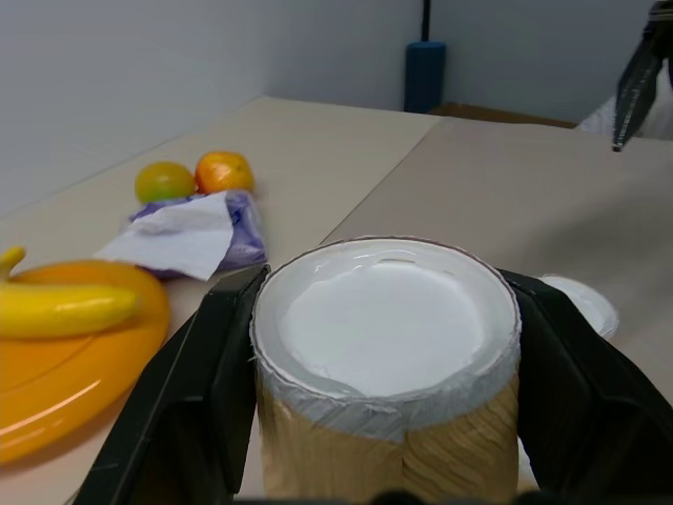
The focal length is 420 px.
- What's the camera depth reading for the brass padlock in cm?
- I can't see the brass padlock here.
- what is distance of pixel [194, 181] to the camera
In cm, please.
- 48.5 cm
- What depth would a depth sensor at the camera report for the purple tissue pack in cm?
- 37.5 cm
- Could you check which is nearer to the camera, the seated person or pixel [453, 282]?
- The camera can't see the seated person from here.
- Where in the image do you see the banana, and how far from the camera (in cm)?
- [62, 307], 26.2 cm
